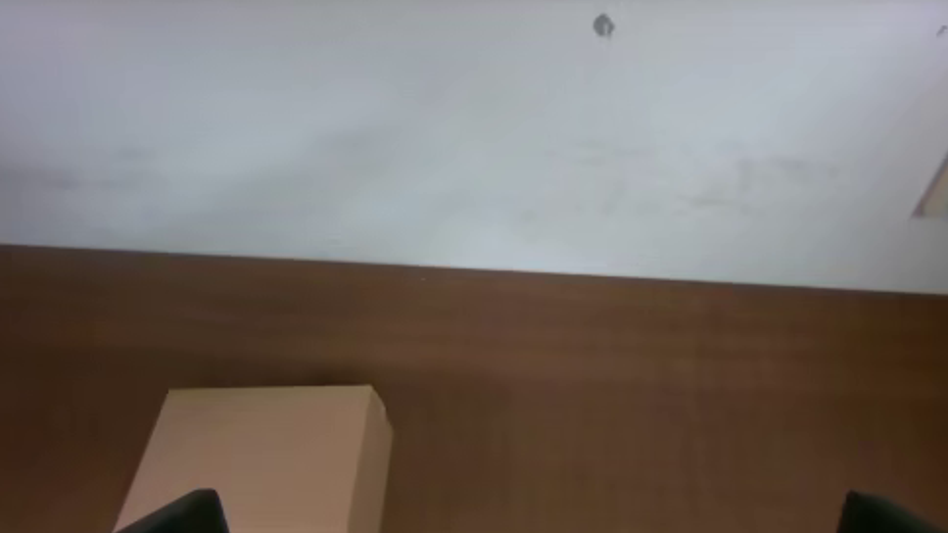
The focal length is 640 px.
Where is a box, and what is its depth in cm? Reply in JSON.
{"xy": [284, 447], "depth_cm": 56.2}
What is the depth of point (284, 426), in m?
0.574
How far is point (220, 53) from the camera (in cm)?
60.5
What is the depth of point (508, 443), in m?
0.665
